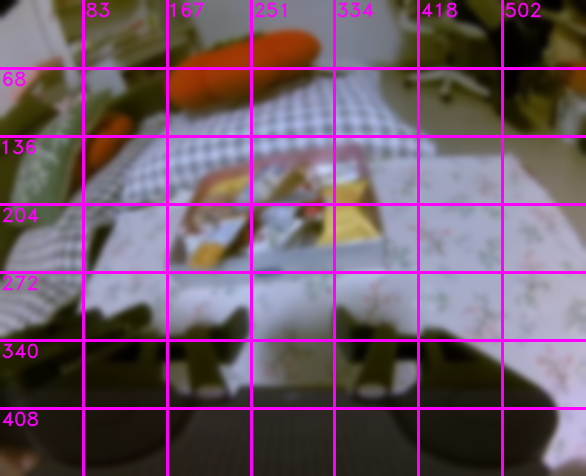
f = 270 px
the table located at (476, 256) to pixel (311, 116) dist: 32.4 cm
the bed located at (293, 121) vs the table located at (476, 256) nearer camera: The table
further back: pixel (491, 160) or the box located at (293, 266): Pixel (491, 160)
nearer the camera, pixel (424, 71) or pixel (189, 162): Pixel (189, 162)
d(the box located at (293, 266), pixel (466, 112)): 143.1 cm
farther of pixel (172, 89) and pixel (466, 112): Pixel (466, 112)
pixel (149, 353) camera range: 6.8 cm
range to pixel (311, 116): 40.9 cm
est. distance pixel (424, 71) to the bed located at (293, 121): 190.3 cm
